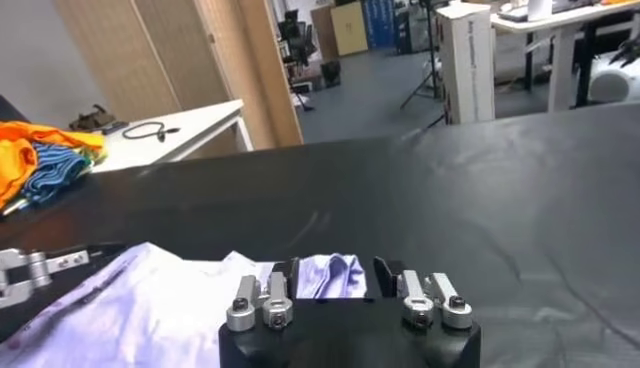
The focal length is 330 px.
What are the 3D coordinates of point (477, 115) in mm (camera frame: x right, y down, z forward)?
(537, -256, 1134)

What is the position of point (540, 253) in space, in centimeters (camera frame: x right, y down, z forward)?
(16.9, 4.9, 25.3)

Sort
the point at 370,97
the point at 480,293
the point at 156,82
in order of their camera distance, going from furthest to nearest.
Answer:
the point at 370,97
the point at 156,82
the point at 480,293

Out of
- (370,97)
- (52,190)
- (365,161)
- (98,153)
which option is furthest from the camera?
(370,97)

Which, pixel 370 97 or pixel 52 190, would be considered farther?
pixel 370 97

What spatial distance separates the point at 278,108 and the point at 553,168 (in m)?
2.118

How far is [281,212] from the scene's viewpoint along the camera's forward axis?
411 millimetres

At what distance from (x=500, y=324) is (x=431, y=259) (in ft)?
0.247

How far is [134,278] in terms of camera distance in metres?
0.296

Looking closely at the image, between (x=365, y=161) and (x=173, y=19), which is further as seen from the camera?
(x=173, y=19)

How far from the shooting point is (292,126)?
2236 millimetres

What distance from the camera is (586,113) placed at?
42.9 cm

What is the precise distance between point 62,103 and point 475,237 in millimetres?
4172

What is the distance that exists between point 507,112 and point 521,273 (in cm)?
261.1

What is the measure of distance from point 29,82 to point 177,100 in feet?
6.346

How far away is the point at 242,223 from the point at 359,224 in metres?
0.152

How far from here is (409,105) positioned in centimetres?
322.8

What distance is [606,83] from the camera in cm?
206.5

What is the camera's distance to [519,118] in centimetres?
46.6

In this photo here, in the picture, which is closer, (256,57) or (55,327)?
(55,327)

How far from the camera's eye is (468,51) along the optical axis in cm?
105.0

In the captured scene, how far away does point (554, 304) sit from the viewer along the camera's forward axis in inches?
8.42

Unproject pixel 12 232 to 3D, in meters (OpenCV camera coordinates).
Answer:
(-0.570, 0.079, 0.601)
